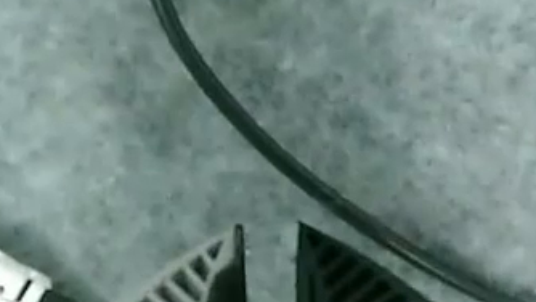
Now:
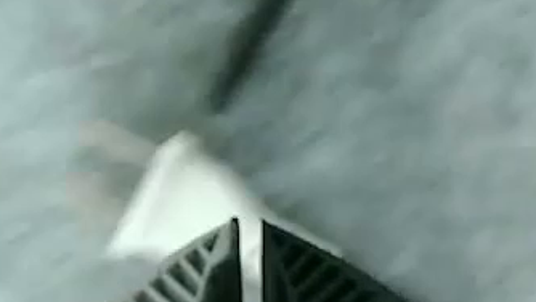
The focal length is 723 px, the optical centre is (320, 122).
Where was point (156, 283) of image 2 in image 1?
on the gripper
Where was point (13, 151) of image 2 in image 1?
out of view
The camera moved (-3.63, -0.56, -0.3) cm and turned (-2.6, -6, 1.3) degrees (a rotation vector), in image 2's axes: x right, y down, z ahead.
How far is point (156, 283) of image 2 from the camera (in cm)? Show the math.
In image 1: it moves with the camera, so can't triangulate
Depth by eye ≈ 10.7 cm
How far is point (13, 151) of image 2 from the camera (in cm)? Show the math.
In image 1: out of view, so can't triangulate
Depth by eye ≈ 14.6 cm
